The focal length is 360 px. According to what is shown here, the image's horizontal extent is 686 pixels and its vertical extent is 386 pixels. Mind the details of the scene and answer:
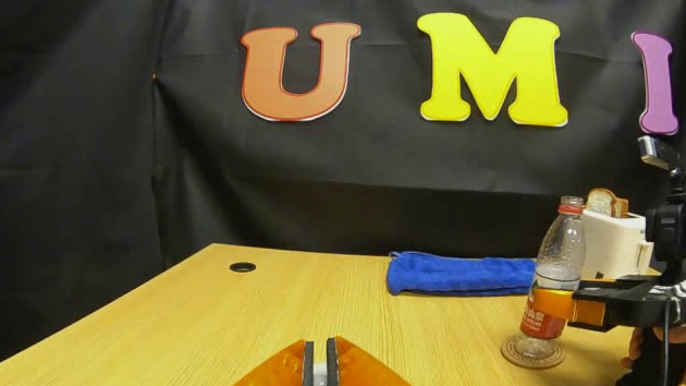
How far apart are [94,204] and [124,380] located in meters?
0.57

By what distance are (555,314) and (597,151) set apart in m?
0.53

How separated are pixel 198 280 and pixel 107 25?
2.406 ft

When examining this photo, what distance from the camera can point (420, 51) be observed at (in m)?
0.71

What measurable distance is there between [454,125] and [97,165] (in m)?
0.81

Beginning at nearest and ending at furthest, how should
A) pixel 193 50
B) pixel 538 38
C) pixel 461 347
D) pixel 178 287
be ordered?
pixel 461 347, pixel 178 287, pixel 538 38, pixel 193 50

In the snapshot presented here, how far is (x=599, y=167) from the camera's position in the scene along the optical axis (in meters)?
0.62

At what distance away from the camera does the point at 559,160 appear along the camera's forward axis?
64.5 centimetres

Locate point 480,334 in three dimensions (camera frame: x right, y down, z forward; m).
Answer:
(0.190, 0.215, 0.411)

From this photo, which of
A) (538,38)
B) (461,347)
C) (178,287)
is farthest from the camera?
(538,38)

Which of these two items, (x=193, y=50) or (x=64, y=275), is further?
(x=193, y=50)

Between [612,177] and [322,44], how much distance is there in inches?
30.13

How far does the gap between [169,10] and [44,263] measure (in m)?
0.83

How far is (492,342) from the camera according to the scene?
0.39 m

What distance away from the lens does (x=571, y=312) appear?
10.72 inches

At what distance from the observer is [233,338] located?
0.38m

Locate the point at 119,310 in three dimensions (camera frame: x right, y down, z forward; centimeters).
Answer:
(-31.7, 18.9, 39.5)

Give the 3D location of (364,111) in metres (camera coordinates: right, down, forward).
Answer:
(0.048, -0.202, 0.744)

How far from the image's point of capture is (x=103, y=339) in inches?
12.38

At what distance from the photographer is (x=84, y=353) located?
0.902ft

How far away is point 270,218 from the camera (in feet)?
2.62

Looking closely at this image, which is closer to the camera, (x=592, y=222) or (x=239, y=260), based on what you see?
(x=592, y=222)

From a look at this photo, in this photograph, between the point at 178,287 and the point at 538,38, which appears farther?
the point at 538,38
